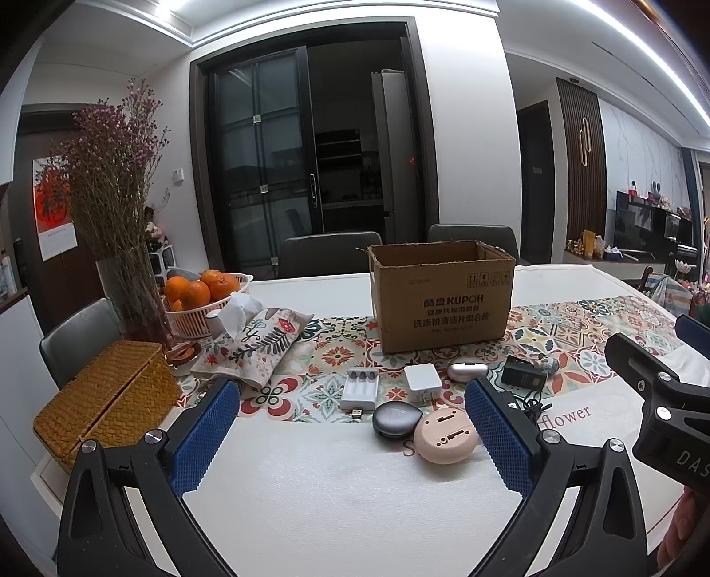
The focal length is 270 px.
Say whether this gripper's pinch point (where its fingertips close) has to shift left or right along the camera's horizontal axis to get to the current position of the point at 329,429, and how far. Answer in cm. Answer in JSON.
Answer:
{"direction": "left", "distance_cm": 2.7}

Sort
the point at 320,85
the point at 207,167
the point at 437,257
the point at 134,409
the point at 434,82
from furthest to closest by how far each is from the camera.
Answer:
the point at 320,85
the point at 207,167
the point at 434,82
the point at 437,257
the point at 134,409

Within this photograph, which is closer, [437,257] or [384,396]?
[384,396]

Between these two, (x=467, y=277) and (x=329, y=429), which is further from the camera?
(x=467, y=277)

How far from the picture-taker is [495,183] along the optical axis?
4.624 feet

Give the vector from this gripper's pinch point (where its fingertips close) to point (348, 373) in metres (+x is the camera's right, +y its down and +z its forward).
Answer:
(-0.005, 0.072, 0.265)

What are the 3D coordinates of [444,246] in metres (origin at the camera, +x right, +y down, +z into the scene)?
(0.180, -0.108, 0.503)

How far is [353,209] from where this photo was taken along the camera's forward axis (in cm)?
319.0

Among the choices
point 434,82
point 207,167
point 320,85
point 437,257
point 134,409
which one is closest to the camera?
point 134,409

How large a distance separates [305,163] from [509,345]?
1571mm

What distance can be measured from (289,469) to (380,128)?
186.4 cm

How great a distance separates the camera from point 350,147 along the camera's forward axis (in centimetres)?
282.5

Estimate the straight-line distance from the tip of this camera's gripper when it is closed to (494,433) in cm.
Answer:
7.3

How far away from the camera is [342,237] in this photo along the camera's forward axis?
0.911 metres

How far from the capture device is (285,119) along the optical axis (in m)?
1.426

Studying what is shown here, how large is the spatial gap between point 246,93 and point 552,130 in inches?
117.97

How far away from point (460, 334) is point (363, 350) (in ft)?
0.548

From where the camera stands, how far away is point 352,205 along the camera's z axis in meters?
3.163

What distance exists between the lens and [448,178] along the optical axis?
142.7 centimetres

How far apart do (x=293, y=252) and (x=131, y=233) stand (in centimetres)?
59.1

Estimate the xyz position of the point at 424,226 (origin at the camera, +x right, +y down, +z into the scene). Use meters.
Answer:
(0.462, -0.479, 1.639)

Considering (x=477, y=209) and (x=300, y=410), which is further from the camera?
(x=477, y=209)

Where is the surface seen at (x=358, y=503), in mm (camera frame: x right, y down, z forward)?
(7, 199, 216)

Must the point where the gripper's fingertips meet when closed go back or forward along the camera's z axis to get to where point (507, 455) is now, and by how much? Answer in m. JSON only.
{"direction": "back", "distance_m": 0.064}

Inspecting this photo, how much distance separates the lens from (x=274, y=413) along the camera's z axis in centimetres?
34.0

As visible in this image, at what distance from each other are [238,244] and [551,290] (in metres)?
1.842

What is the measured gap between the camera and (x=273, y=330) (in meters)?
0.448
